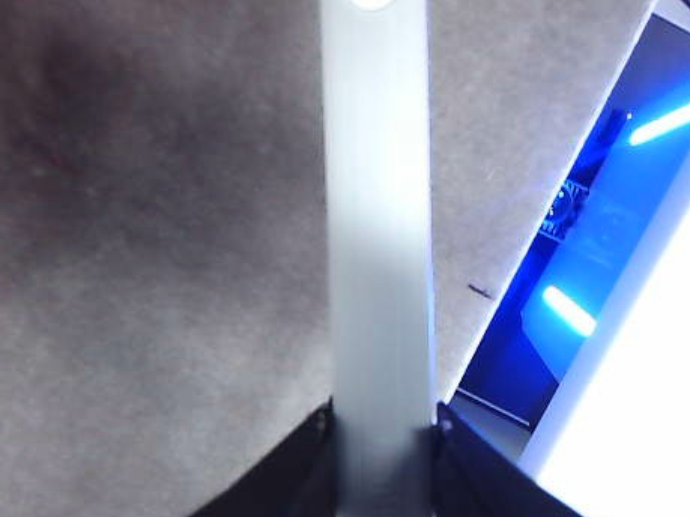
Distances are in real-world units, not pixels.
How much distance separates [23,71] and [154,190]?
5.1 centimetres

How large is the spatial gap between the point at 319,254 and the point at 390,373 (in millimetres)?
110

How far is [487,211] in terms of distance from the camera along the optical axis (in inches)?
8.50

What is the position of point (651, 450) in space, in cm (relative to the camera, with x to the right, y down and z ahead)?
(10.3, 6.5, 22.3)

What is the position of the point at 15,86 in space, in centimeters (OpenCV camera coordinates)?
(-9.9, -5.2, 21.6)

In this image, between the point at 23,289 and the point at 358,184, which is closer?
the point at 358,184

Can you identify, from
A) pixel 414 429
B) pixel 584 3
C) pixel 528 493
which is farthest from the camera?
pixel 584 3

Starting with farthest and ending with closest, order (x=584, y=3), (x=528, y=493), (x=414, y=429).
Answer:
(x=584, y=3), (x=414, y=429), (x=528, y=493)

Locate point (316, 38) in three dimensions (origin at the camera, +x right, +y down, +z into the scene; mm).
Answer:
(-9, -67, 213)

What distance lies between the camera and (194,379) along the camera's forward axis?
0.223 metres

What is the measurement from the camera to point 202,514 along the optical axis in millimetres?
89

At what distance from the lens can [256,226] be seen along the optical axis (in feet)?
0.716

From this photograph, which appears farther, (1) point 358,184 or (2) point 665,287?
(2) point 665,287

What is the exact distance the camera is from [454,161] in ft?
0.706

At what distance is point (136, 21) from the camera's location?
0.702ft

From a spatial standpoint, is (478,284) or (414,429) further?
(478,284)

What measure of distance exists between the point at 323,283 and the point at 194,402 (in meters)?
0.057

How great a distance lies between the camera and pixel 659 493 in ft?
0.736

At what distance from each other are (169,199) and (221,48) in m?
0.049

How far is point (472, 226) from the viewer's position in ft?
0.710

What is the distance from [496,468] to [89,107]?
172 millimetres

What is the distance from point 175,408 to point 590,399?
13.7 cm

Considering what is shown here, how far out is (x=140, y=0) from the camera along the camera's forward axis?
0.213 meters
